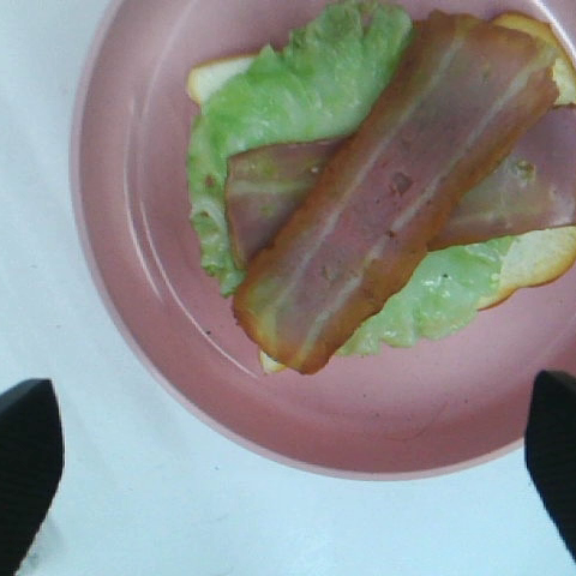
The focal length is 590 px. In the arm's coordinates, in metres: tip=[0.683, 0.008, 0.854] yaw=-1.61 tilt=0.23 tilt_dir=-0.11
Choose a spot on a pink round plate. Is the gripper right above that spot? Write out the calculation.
Pink round plate: pixel (436, 407)
Spot straight below the gripper: (285, 321)
Offset right in the picture ≈ 0.061 m
Offset up in the picture ≈ -0.039 m
Picture right, in the arm's axes = (cos(yaw), sin(yaw)) = (cos(-1.61), sin(-1.61)) = (-0.039, -0.999)
Picture up, in the arm's axes = (-sin(yaw), cos(yaw)) = (0.999, -0.039)
Move = offset right × picture right + offset up × picture up = 0.061 × (-0.039, -0.999) + (-0.039) × (0.999, -0.039) = (-0.041, -0.059) m
Goal = tip + move = (0.683, 0.008) + (-0.041, -0.059) = (0.642, -0.051) m
Length of the move = √((-0.041)² + (-0.059)²) = 0.072 m
Lined up (within 0.02 m)? 0.072 ≥ 0.02, so no
